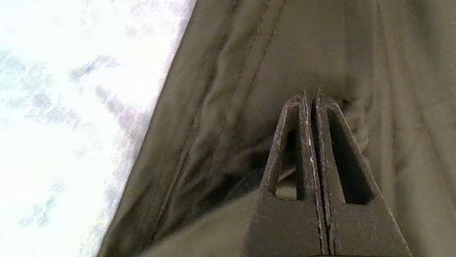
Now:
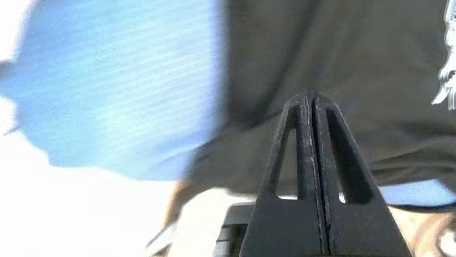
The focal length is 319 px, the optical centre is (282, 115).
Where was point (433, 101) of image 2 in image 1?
out of view
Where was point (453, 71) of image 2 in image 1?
out of view
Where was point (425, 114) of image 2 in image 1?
out of view
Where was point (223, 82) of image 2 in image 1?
out of view
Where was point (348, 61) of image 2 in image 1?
out of view
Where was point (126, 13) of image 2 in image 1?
out of view
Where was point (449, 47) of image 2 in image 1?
out of view
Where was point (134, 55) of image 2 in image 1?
out of view
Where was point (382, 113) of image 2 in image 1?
out of view
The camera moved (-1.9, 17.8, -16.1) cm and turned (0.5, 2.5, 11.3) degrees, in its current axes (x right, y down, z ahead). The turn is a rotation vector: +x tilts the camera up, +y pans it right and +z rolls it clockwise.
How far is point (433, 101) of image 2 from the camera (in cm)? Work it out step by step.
In image 1: out of view, so can't triangulate
Depth by eye ≈ 36.5 cm
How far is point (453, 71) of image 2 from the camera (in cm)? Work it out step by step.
In image 1: out of view, so can't triangulate
Depth by eye ≈ 36.7 cm
